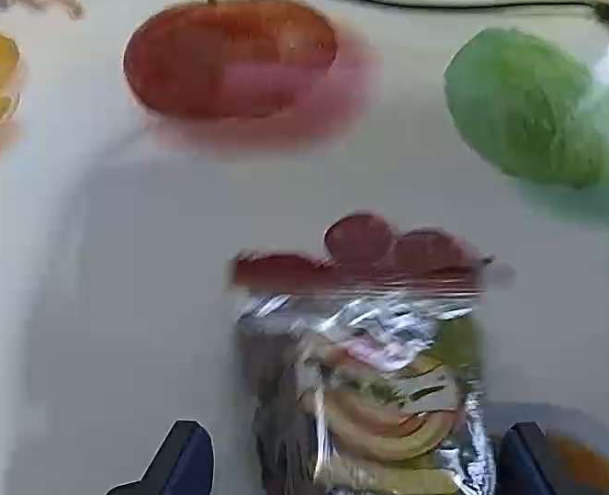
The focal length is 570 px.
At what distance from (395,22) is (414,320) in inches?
5.77

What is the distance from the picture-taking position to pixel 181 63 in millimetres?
203

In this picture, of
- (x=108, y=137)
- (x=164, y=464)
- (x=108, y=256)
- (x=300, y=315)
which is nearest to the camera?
(x=164, y=464)

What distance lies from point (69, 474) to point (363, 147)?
5.12 inches

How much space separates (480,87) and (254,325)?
13.0 cm

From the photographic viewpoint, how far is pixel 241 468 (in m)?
0.125

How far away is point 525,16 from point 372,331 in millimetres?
188

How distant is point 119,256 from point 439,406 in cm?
9.7

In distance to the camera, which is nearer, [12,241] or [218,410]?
[218,410]

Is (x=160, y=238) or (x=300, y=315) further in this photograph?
(x=160, y=238)

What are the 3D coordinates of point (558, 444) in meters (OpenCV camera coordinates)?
(0.064, 0.050, 0.127)

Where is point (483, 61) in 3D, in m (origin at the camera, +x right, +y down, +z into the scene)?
(0.070, -0.076, 0.210)

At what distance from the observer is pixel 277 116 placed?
0.615 ft

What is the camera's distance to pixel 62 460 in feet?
0.405

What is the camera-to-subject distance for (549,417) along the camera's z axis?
0.432 feet

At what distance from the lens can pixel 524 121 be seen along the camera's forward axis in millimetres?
191

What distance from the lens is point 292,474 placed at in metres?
0.102

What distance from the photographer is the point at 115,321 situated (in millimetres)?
145

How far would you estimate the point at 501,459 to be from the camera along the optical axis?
0.333 feet

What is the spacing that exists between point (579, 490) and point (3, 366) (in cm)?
14.0

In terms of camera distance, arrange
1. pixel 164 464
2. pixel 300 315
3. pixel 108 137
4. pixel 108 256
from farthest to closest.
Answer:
pixel 108 137
pixel 108 256
pixel 300 315
pixel 164 464

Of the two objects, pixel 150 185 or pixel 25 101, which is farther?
pixel 25 101

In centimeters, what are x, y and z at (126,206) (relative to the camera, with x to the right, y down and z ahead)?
(-5.4, -1.3, 16.6)
